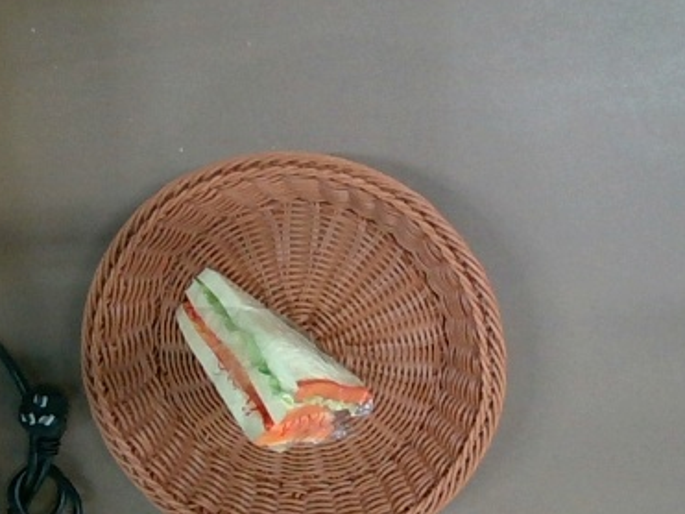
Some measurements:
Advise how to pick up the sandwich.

Grip it gently without squashing it.

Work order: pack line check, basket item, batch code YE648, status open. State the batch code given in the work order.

Batch code YE648

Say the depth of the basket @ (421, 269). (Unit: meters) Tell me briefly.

0.503 metres or so.

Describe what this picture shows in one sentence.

A wrapped sandwich lies in a round brown wicker basket on a grey surface, with a black cord at the left edge.

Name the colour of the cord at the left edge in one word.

Black

